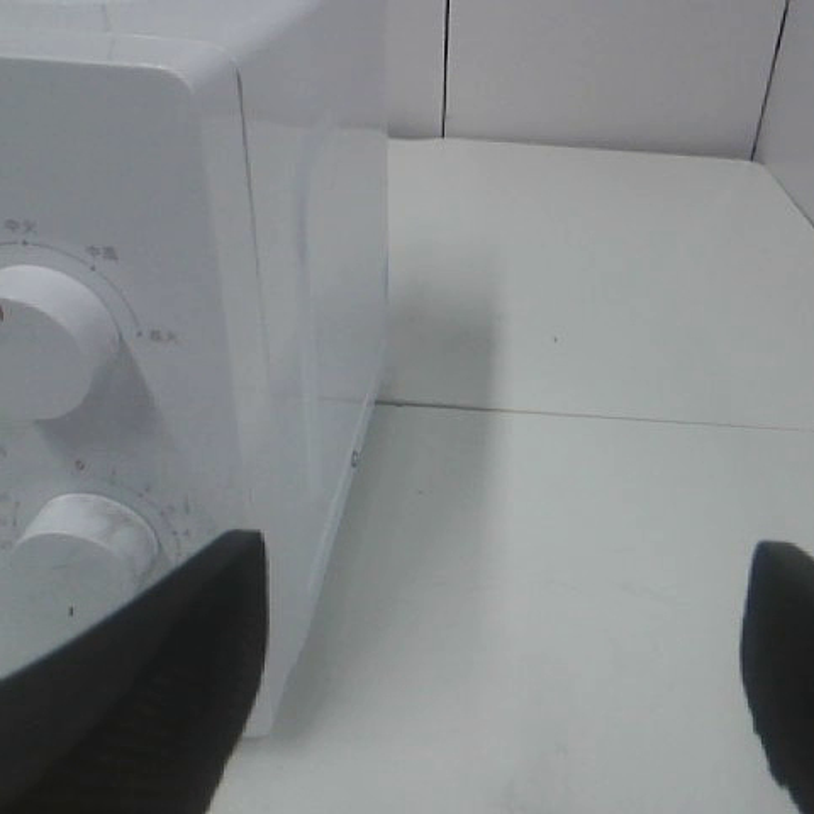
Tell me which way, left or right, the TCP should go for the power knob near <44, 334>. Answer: left
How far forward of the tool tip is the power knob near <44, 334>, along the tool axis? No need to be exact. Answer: 10 centimetres
